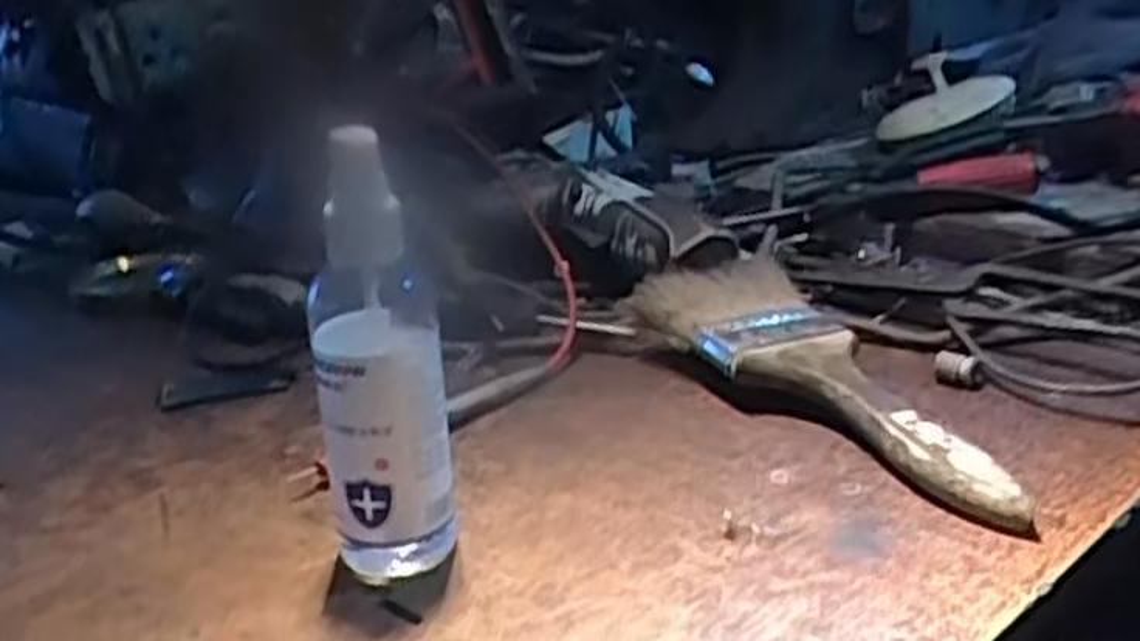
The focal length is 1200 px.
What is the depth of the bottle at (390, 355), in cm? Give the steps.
Edge pixels: (348, 124), (407, 578)
Actual size: about 14.2 cm
Apparent size = sqrt((407 - 348)^2 + (578 - 124)^2) = 458 px
Depth = focal length * actual size / apparent size = 1200 * 14.2 / 458 = 37.2 cm
